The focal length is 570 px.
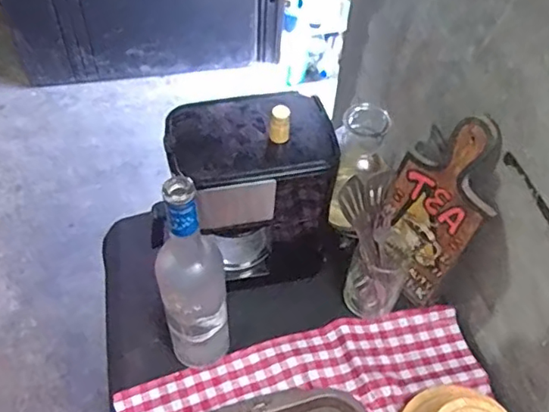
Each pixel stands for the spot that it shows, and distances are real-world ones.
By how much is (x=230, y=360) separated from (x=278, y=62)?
194.1 centimetres

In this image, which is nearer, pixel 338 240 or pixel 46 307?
pixel 338 240

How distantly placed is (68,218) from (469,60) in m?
1.489

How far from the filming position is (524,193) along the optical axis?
642 millimetres

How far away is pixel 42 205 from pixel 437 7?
4.893ft

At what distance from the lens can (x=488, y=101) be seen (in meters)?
0.678

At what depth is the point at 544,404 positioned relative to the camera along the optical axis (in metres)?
0.670

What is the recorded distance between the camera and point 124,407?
730mm

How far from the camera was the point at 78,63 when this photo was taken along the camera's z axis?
2.225 meters

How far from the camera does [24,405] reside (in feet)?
4.690

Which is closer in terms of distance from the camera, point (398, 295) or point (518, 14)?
point (518, 14)

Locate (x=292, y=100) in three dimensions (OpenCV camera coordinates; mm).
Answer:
(23, -132, 714)

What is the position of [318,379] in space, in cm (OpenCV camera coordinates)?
(5.8, 23.1, 75.6)

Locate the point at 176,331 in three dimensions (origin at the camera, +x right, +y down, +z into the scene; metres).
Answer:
(-0.121, 0.156, 0.708)

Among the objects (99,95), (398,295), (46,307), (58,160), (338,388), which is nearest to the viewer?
(338,388)

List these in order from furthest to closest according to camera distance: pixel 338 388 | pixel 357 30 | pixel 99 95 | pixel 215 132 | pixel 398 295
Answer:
pixel 99 95
pixel 357 30
pixel 398 295
pixel 338 388
pixel 215 132

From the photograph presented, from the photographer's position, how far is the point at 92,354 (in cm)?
149.7

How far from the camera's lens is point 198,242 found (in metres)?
0.606

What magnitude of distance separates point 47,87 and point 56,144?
0.958ft

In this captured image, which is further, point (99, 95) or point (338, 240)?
point (99, 95)

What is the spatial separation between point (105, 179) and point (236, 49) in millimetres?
818

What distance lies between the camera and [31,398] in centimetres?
144.2

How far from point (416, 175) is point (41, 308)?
1216 millimetres
